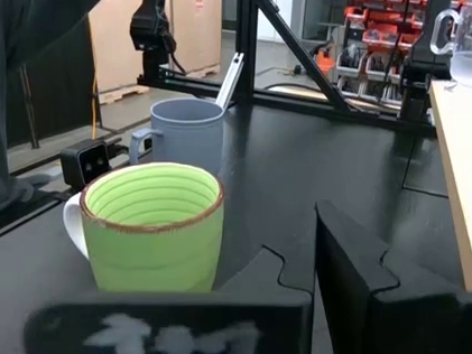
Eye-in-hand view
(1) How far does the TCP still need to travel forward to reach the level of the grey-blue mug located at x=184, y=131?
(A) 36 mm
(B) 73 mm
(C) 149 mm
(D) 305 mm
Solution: (D) 305 mm
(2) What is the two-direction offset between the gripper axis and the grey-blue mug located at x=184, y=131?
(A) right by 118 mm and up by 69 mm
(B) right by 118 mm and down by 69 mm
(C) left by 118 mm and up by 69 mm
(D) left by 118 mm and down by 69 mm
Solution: (D) left by 118 mm and down by 69 mm
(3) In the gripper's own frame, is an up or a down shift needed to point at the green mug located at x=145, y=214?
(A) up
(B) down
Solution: (B) down
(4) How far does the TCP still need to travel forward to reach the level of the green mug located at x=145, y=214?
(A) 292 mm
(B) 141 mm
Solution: (B) 141 mm
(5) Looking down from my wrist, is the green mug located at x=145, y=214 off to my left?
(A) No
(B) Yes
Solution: (B) Yes
